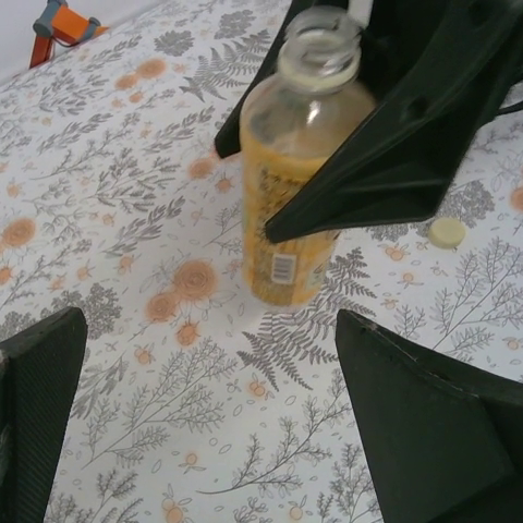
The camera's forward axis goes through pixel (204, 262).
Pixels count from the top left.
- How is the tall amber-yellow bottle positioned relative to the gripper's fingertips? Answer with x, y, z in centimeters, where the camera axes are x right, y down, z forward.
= [3.8, -8.0, 2.8]
